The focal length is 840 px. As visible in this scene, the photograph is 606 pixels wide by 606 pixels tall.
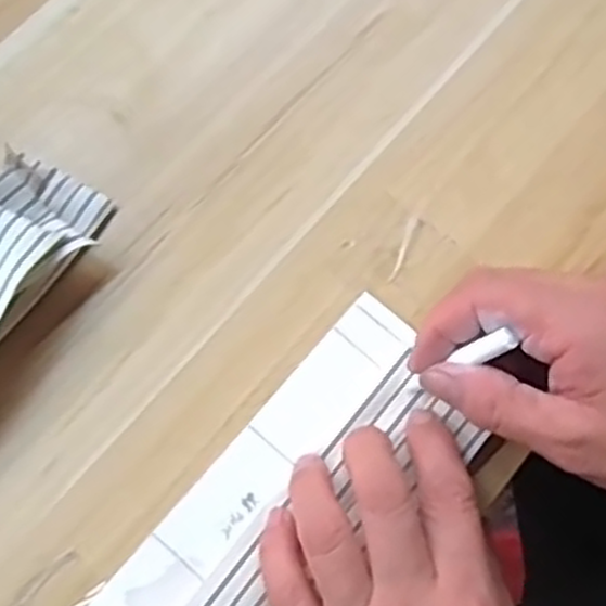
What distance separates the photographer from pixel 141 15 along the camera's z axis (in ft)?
1.29

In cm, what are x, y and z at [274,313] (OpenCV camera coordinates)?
(-1.2, 0.4, 35.7)

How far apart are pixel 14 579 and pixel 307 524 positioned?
0.12m

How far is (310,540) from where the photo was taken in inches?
11.73

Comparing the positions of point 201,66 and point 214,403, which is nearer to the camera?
point 214,403

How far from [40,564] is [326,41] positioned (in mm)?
257

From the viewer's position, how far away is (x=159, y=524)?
1.099ft

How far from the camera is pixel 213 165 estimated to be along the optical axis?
378mm

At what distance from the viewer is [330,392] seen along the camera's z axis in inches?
13.76

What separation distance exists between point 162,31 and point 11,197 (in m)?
0.11

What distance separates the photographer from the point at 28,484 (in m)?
0.33

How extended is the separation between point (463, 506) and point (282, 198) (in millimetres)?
153

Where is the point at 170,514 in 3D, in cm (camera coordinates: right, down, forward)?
(-5.3, 8.4, 33.6)

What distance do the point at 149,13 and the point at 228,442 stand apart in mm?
205

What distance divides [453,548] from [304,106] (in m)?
0.20

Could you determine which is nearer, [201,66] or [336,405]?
[336,405]

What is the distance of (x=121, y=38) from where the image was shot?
1.288 feet

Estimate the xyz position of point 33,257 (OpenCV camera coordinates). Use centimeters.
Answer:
(-10.7, -1.8, 33.1)

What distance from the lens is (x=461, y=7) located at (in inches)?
15.57

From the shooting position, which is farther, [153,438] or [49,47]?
[49,47]

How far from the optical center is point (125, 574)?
1.081 feet
